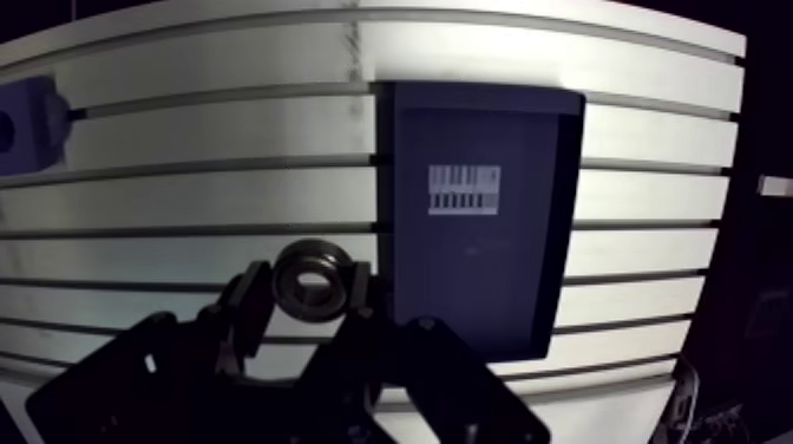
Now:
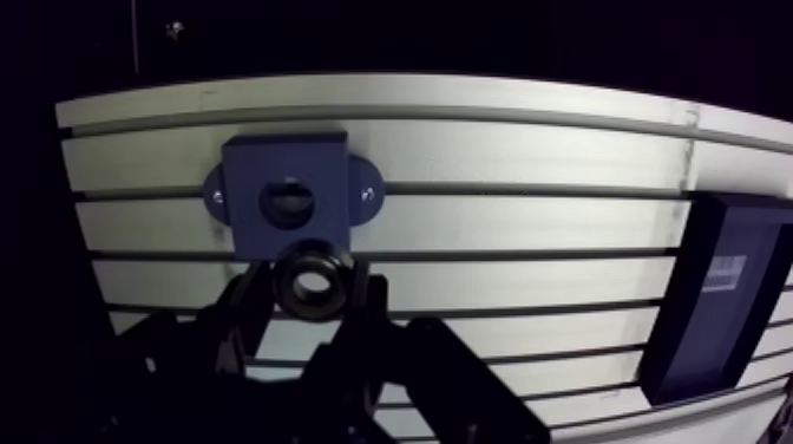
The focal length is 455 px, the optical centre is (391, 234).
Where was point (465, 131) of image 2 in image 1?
[115, 58]
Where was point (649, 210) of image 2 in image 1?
[314, 109]
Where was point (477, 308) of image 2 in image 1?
[164, 228]
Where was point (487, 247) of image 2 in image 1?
[148, 160]
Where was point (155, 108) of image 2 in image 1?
out of view
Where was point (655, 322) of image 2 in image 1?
[377, 256]
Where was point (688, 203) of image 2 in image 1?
[370, 97]
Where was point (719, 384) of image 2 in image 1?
[523, 353]
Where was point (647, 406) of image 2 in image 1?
hidden
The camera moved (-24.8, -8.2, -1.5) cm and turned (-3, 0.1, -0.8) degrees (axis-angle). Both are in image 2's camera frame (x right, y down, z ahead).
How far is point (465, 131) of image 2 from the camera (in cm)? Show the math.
Same point in image 1: (115, 58)
Lens distortion: too large to triangulate
Depth ≈ 27.7 cm
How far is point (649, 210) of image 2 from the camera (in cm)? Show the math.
Same point in image 1: (314, 109)
Lens distortion: too large to triangulate
Depth ≈ 30.5 cm
